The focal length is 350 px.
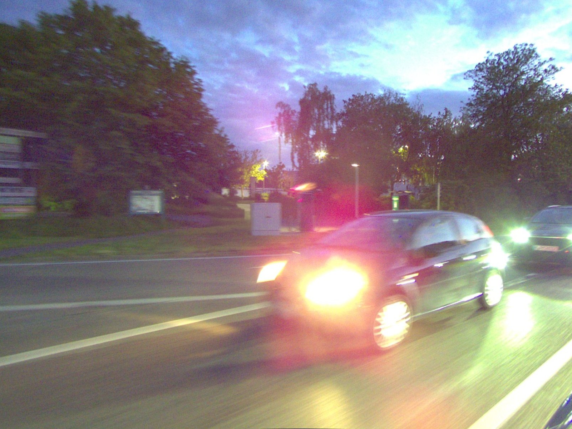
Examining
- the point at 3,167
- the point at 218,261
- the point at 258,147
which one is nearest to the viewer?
the point at 218,261

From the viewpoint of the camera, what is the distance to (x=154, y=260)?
10.5m

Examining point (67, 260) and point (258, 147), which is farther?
point (258, 147)

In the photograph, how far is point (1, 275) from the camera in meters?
8.40

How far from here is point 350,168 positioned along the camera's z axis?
3863 cm

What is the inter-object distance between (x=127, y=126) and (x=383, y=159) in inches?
1105

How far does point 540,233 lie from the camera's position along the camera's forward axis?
8.28 m

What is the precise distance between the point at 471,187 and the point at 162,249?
28.9 metres

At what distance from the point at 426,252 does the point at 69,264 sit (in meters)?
9.53

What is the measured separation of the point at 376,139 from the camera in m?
39.8

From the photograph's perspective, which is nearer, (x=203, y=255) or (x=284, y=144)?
(x=203, y=255)

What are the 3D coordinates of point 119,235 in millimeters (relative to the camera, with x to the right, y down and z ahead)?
(-8360, 989, 18341)

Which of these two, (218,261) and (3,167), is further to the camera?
(3,167)

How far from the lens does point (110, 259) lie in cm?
1073

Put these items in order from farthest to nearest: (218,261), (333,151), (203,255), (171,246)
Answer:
1. (333,151)
2. (171,246)
3. (203,255)
4. (218,261)

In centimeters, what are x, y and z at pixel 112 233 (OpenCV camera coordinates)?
(-856, 92, 1796)

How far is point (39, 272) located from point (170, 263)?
2908 millimetres

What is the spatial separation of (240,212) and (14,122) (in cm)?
1358

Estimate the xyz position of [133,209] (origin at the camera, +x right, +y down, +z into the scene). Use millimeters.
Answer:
(-9165, -280, 21813)

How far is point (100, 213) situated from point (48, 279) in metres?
13.9

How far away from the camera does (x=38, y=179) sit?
21.9 m

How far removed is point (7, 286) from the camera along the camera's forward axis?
7.28 metres

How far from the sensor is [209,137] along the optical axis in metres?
23.3
